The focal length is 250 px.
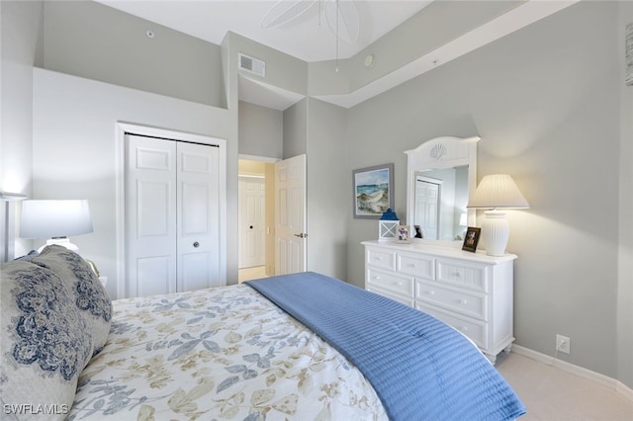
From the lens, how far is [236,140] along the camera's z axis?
3111mm

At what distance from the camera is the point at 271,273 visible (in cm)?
486

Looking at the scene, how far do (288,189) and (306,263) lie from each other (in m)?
1.19

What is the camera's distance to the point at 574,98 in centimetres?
196

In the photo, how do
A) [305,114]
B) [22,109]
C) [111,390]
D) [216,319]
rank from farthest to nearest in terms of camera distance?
[305,114]
[22,109]
[216,319]
[111,390]

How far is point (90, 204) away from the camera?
91.1 inches

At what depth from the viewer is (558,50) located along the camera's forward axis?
2.04 metres

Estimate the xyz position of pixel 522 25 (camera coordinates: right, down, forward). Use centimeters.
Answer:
(178, -160, 218)

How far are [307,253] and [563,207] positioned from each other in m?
2.70

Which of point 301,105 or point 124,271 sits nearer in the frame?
point 124,271

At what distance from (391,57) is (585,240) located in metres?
2.52

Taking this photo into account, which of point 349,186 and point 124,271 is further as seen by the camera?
point 349,186

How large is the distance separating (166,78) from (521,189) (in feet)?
12.7

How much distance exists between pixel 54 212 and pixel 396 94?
3.57 meters

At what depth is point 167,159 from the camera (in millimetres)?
2719

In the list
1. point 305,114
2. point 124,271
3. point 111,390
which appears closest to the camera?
point 111,390

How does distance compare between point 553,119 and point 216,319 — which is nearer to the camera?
point 216,319

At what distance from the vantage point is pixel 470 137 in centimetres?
251

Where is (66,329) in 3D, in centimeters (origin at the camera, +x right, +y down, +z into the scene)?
(-75, 36, 76)

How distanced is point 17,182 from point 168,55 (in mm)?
2034

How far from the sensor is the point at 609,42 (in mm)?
1809

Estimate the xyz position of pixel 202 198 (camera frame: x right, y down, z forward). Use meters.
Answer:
(-1.32, -0.14, 2.93)

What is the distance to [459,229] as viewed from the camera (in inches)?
102
